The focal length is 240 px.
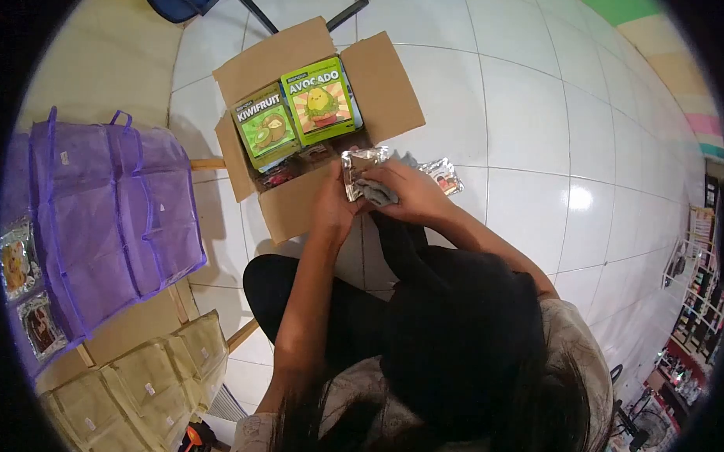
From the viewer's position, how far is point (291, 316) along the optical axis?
32.2 centimetres

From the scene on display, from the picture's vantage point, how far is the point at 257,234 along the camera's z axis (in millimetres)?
556

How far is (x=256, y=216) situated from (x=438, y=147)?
0.460m

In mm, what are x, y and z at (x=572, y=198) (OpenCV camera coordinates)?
(608, -86, 492)

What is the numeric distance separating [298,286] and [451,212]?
0.823 feet

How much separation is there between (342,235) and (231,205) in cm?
35.9

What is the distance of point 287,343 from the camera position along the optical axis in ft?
1.022

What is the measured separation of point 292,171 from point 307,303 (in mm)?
289

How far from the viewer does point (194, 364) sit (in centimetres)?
30.2

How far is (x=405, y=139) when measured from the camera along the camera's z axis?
502 mm

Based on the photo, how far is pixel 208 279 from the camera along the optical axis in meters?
0.590

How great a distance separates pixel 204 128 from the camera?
19.65 inches

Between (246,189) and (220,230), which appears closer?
(246,189)

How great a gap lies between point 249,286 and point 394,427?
0.401 metres

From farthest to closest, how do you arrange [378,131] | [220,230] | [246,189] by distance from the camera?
1. [220,230]
2. [246,189]
3. [378,131]

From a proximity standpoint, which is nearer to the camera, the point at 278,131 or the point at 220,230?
the point at 278,131

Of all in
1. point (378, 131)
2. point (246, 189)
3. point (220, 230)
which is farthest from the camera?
point (220, 230)

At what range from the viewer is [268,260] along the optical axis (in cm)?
46.7

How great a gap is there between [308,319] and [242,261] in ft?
1.124

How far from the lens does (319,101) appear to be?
0.392 meters

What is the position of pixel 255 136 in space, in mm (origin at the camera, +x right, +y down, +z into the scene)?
(-210, -177, 417)

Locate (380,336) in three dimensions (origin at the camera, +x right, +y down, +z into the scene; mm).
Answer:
(41, 248, 497)
